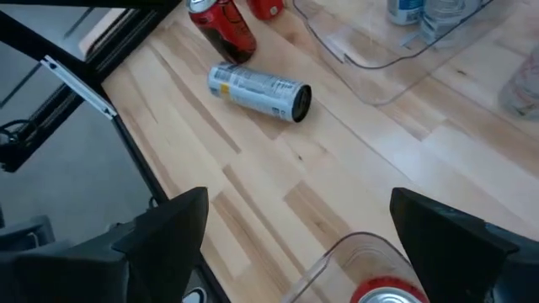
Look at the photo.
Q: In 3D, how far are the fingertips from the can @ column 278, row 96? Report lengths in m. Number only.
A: 0.274
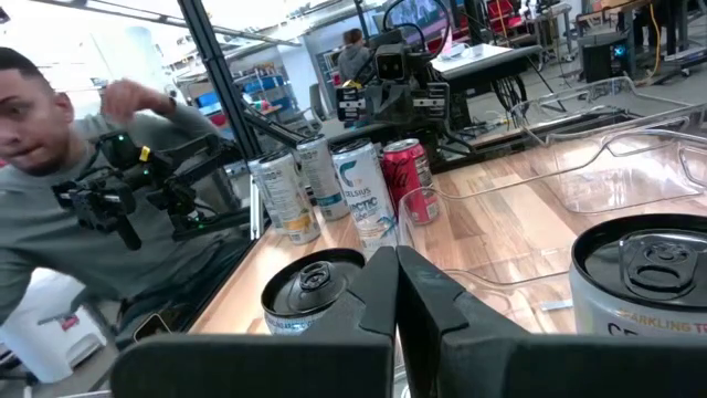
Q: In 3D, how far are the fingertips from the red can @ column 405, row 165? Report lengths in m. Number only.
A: 0.418
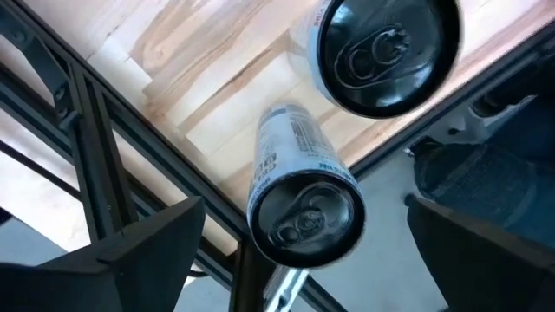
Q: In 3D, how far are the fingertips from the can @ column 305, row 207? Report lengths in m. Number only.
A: 0.023
